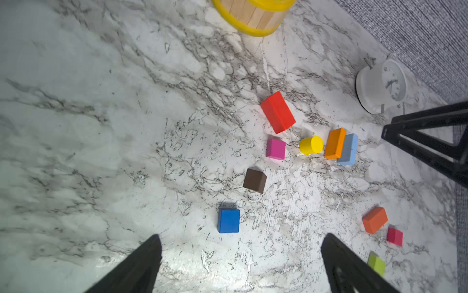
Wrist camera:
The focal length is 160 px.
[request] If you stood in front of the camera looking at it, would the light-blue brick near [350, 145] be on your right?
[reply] no
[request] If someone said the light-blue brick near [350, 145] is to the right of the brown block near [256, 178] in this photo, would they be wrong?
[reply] no
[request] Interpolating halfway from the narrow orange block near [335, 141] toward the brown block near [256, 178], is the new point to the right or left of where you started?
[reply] left
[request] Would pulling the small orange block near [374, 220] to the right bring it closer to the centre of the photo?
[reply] no
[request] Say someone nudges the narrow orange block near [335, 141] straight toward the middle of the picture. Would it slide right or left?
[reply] left
